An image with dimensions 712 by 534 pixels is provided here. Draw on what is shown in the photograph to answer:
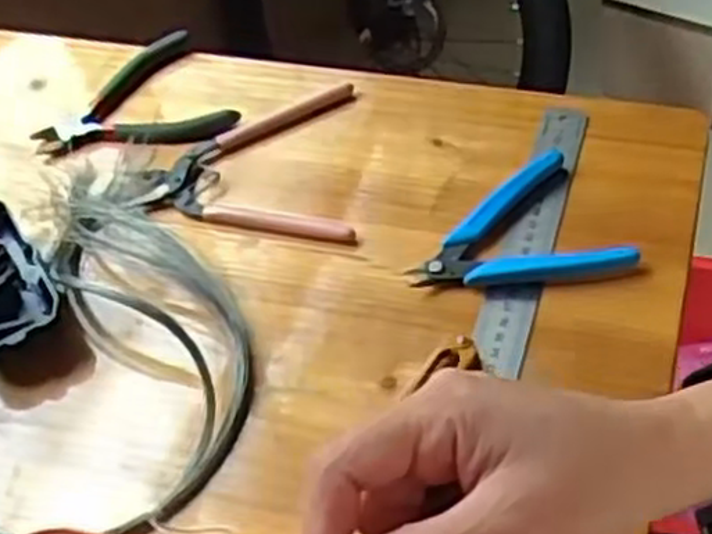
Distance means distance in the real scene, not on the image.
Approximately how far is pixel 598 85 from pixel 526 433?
4.281 feet

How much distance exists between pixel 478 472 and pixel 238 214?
326 millimetres

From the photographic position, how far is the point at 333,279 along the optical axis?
1.833 ft

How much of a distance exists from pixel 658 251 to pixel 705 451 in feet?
0.743

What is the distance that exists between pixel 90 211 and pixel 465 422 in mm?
355

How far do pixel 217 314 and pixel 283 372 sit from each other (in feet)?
0.172

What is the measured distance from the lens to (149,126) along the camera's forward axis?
65.8 centimetres

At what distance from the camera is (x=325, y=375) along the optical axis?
0.521m

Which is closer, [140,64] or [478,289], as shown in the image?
[478,289]

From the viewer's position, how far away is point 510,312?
52.2 cm

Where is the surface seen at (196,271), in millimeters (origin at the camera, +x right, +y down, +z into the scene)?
(-85, 2, 571)

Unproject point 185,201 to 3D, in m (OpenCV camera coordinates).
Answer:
(-0.098, -0.039, 0.612)

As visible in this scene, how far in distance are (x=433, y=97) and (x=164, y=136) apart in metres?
0.171

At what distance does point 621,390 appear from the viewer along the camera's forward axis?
48.4 cm

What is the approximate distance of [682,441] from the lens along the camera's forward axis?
312 millimetres

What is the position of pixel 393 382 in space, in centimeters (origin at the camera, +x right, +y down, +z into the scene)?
(2.0, 5.8, 51.0)

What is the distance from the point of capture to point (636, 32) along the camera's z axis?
1.463m

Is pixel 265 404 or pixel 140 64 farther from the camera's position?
pixel 140 64

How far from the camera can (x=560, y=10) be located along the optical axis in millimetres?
1320

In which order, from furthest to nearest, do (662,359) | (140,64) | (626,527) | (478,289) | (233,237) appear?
(140,64) > (233,237) > (478,289) > (662,359) > (626,527)

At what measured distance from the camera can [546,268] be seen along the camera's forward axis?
0.525 meters

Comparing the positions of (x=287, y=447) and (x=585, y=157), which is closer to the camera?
(x=287, y=447)

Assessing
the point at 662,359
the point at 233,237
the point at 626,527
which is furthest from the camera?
the point at 233,237
